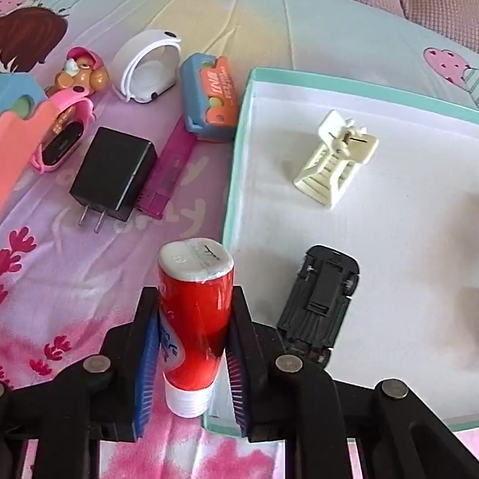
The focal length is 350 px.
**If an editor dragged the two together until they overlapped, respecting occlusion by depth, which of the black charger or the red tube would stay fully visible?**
the red tube

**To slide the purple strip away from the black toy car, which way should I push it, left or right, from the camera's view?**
left

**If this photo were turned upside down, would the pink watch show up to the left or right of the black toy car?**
right

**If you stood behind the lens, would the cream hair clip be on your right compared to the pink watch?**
yes

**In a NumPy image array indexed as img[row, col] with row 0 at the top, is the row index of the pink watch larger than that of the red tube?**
no

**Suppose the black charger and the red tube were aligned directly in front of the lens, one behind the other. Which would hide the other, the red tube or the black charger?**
the red tube

